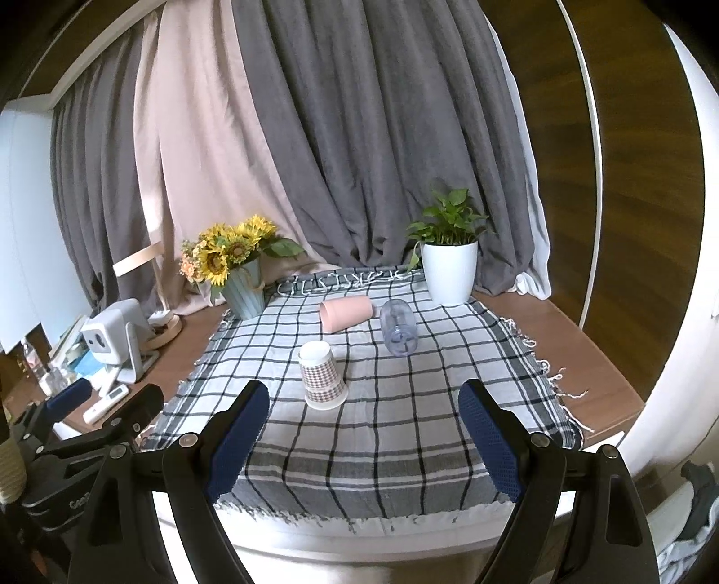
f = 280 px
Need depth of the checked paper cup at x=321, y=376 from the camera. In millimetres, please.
around 395 mm
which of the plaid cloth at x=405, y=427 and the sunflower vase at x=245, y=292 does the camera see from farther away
the sunflower vase
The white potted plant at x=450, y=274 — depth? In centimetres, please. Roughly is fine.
around 61 cm
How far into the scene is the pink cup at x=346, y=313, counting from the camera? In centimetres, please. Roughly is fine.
around 60 cm
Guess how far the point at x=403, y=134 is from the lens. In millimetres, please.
around 640 mm
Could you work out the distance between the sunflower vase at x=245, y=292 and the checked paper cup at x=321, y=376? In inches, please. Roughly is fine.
around 17 in
